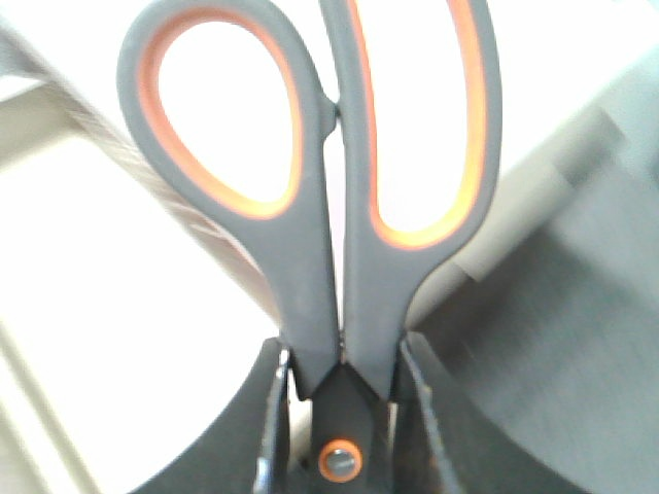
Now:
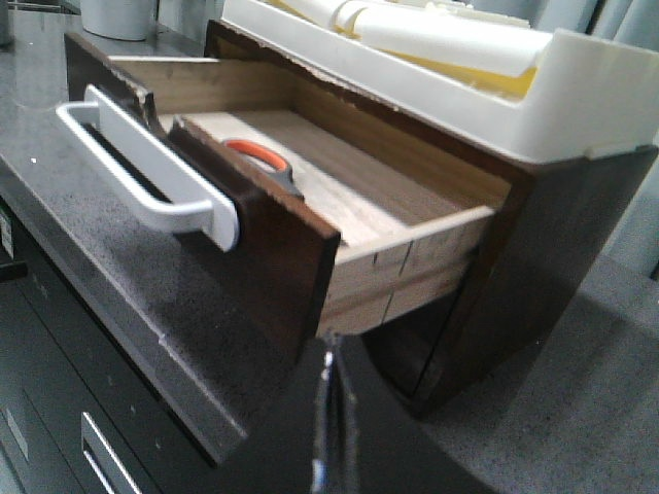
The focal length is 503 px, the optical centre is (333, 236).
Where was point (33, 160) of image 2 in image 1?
out of view
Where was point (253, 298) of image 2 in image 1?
out of view
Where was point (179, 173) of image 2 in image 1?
out of view
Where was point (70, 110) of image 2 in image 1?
out of view
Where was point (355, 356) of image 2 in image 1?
on the gripper
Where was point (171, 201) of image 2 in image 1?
out of view
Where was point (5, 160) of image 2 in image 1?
out of view
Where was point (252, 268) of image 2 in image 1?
out of view
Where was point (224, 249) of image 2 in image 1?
out of view
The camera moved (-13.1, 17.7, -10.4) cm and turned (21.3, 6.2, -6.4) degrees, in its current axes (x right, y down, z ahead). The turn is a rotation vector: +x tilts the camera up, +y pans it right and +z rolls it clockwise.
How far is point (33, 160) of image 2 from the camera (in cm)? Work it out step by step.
In image 1: out of view, so can't triangulate
Depth ~ 59.7 cm
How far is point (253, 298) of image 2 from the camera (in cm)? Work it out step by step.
In image 1: out of view, so can't triangulate
Depth ~ 26.4 cm
